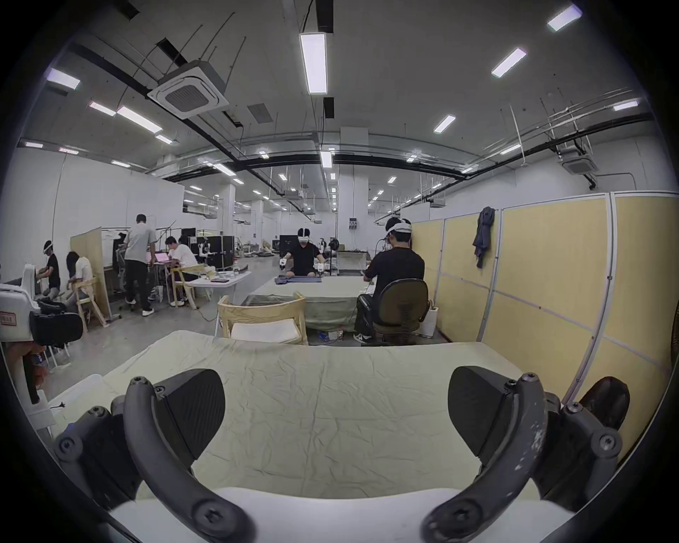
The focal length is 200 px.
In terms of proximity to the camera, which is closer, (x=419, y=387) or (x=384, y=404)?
(x=384, y=404)

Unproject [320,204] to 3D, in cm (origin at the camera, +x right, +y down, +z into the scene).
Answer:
(-86.0, -293.5, 838.2)

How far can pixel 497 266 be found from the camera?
1.279 meters

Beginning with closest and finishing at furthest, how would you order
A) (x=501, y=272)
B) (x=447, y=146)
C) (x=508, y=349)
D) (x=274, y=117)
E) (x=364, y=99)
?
(x=508, y=349), (x=501, y=272), (x=364, y=99), (x=274, y=117), (x=447, y=146)

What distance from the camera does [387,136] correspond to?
6.350 meters

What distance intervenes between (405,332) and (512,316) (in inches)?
33.33

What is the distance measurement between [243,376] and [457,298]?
1983 mm

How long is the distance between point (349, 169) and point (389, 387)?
676.7 centimetres

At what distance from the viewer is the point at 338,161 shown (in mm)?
5555

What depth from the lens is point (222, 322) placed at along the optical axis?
110.4 cm

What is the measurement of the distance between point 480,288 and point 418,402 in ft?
4.363

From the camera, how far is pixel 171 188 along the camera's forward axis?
441.9 centimetres

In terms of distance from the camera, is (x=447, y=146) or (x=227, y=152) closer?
(x=227, y=152)

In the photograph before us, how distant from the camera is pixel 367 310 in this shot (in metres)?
1.631

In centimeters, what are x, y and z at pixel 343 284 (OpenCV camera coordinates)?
(4.1, 16.5, 259.4)

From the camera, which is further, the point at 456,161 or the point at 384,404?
the point at 456,161

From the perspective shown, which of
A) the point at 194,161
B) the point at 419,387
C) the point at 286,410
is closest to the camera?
the point at 286,410

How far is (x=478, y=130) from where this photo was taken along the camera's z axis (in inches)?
184.13

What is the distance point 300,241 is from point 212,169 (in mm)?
5437

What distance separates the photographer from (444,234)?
7.197 ft

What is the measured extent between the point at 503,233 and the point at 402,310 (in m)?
1.030

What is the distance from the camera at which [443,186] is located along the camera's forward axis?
775.8 cm

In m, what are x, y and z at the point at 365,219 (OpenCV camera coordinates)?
(0.846, -1.761, 6.479)
